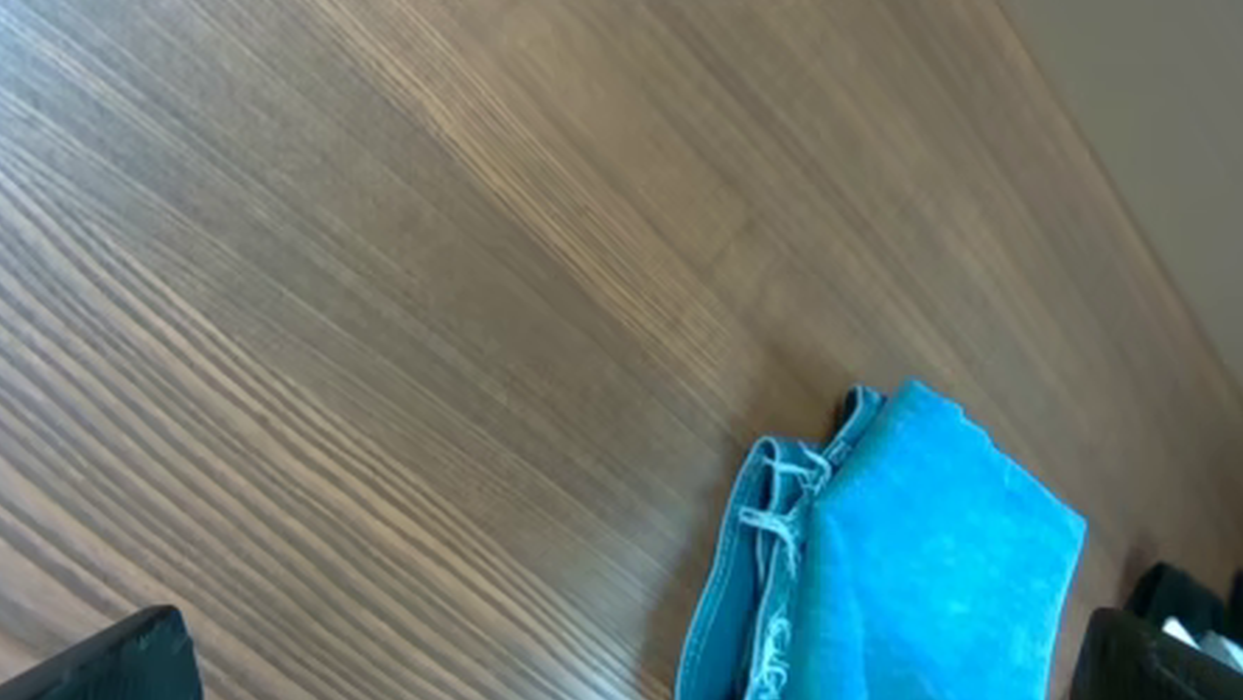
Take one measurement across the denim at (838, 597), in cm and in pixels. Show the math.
True size ≈ 18.8 cm
Opposite edges: (711, 571), (1051, 642)
Apparent size = √((1051 − 711)² + (642 − 571)²) = 347 px
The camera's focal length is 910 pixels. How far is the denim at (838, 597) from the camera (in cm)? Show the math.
Distance = focal length × true size ÷ apparent size = 910 × 18.8 ÷ 347 = 49.3 cm
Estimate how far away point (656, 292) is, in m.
0.457
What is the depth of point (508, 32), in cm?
41.6
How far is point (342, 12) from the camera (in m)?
0.375
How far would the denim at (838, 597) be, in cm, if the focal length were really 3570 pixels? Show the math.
Distance = focal length × true size ÷ apparent size = 3570 × 18.8 ÷ 347 = 193.4 cm
